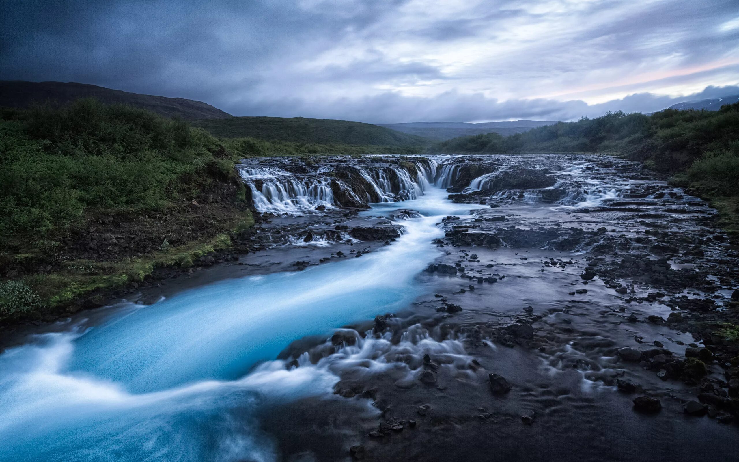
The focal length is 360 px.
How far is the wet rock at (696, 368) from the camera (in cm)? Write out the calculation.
Edge pixels: (683, 368), (706, 368)
Physical size ≈ 34.2 cm
Size in the image = 706 − 683 = 23 px
Depth = focal length × physical size ÷ size in the image = 360 × 34.2 ÷ 23 = 535.3 cm
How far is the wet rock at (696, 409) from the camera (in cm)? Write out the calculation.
Edge pixels: (683, 405), (707, 410)
Physical size ≈ 31.9 cm
Size in the image = √((707 − 683)² + (410 − 405)²) = 25 px
Depth = focal length × physical size ÷ size in the image = 360 × 31.9 ÷ 25 = 459.4 cm
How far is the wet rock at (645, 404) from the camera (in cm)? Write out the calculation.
Edge pixels: (633, 403), (661, 405)
Physical size ≈ 37.9 cm
Size in the image = √((661 − 633)² + (405 − 403)²) = 28 px
Depth = focal length × physical size ÷ size in the image = 360 × 37.9 ÷ 28 = 487.3 cm
